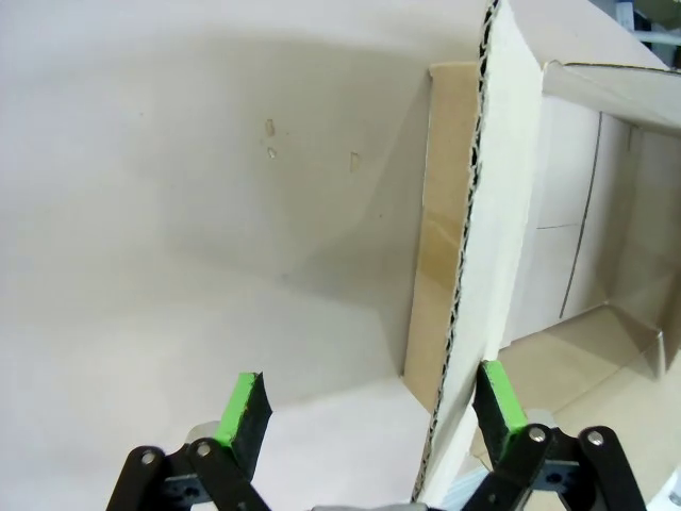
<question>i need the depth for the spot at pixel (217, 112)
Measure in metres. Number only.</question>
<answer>0.188</answer>
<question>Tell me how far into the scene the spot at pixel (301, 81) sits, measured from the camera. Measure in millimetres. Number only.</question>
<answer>200</answer>
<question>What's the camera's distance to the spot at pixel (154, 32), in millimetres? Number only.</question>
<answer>156</answer>
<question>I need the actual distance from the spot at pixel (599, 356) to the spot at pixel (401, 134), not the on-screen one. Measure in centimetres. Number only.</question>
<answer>31.4</answer>
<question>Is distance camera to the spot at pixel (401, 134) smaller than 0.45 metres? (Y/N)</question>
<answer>Y.</answer>
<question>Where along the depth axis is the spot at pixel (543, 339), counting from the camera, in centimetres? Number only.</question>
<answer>37.8</answer>
